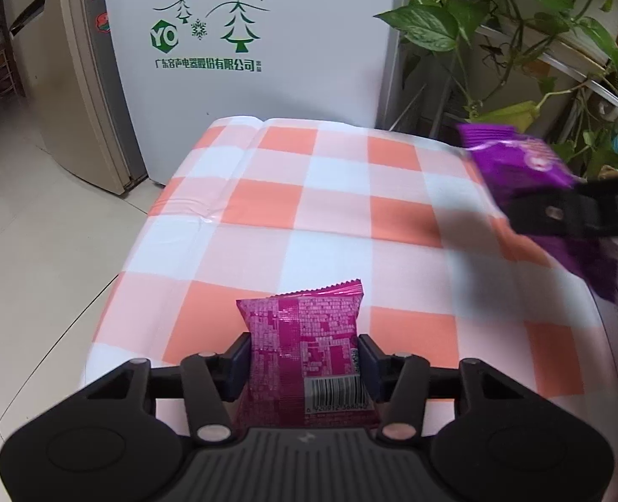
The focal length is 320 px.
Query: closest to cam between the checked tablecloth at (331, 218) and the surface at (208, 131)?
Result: The nearer one is the checked tablecloth at (331, 218).
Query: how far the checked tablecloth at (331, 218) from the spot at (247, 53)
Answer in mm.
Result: Estimated: 273 millimetres.
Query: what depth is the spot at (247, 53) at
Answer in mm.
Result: Close to 343 millimetres.
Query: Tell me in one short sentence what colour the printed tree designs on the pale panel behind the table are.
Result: The printed tree designs are green.
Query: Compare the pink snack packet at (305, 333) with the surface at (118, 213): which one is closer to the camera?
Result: Should be the pink snack packet at (305, 333).
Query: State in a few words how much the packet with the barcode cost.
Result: Can't tell from the photo.
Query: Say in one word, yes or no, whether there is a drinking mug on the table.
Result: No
